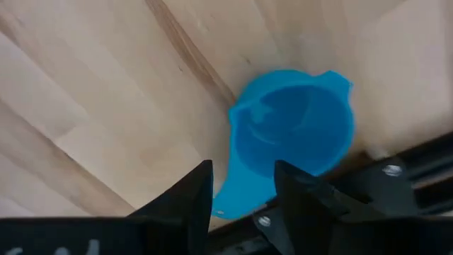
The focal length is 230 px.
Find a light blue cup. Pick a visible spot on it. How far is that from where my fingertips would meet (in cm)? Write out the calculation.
Where the fingertips would meet: at (247, 168), depth ≈ 10.9 cm
Light blue cup: at (294, 124), depth ≈ 17.0 cm
Forward = object depth − fingertip depth = 17.0 − 10.9 = 6.1 cm
Right of the fingertips ≈ 4.0 cm
Down from the fingertips ≈ -2.2 cm
Total distance = √(forward² + right² + down²) = √(6.1² + 4.0² + (-2.2)²) = 7.6 cm
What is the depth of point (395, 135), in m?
0.183
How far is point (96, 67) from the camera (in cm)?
15.4
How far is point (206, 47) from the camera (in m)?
0.147
